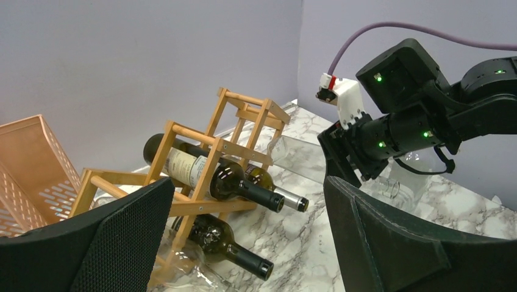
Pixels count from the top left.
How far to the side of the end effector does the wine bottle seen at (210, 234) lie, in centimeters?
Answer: Best guess: 7.5 centimeters to the left.
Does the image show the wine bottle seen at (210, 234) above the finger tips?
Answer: No.
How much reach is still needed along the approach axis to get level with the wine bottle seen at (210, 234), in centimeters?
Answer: 9.1 centimeters.
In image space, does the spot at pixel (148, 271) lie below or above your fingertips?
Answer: In the photo, the spot at pixel (148, 271) is below the fingertips.
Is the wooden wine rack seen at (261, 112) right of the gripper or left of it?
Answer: It's right for the wooden wine rack seen at (261, 112).
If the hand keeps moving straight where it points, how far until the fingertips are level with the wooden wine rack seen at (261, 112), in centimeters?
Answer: That'd be 30.4 centimeters.
